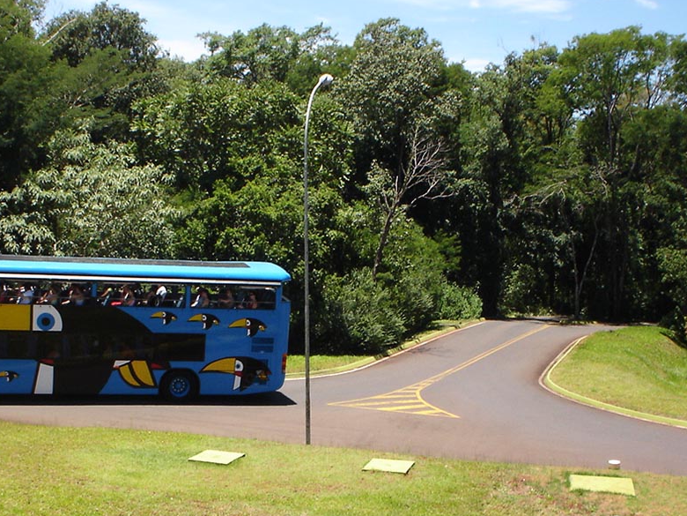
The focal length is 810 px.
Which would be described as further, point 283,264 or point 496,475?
point 283,264

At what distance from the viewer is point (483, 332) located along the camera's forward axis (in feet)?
154

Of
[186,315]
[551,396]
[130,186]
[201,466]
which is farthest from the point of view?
[130,186]

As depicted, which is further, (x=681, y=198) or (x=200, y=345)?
(x=681, y=198)

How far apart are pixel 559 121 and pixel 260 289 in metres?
45.9

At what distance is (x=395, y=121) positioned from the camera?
5277 cm

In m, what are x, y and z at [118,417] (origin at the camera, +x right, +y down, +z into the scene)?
(-5.92, 4.20, 20.83)

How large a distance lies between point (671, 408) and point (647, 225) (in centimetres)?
3790

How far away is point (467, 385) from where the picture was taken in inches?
1166

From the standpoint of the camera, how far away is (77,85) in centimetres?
4456

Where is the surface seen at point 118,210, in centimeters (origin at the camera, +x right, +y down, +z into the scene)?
(-940, -199, 3310)

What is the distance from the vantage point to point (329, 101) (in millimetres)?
42714

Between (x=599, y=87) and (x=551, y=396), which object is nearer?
(x=551, y=396)

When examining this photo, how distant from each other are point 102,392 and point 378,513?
1256cm

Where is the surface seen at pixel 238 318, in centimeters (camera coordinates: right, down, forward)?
(-305, 176, 2316)

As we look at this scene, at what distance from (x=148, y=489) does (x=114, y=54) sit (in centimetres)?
4920

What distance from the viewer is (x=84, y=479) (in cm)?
1347

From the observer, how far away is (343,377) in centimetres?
3050

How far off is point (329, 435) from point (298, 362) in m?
11.7

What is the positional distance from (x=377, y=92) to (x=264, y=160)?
16.2m

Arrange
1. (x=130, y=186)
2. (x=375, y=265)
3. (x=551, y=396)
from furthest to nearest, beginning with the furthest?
(x=375, y=265) > (x=130, y=186) > (x=551, y=396)

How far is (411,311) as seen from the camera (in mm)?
42517

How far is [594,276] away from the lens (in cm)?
6376
